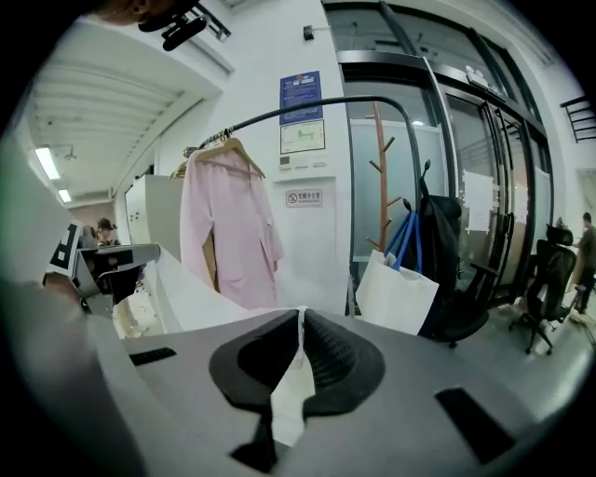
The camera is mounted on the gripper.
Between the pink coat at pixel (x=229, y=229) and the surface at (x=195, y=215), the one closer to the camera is the surface at (x=195, y=215).
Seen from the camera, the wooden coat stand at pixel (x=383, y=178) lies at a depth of 63.2 cm.
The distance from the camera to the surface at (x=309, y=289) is 105.8 cm.
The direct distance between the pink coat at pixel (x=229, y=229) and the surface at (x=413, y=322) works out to 70.1 cm.
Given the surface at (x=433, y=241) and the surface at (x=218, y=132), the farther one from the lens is the surface at (x=218, y=132).
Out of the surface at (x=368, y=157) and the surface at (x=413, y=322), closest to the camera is the surface at (x=413, y=322).
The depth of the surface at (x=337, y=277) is 96.9 cm.
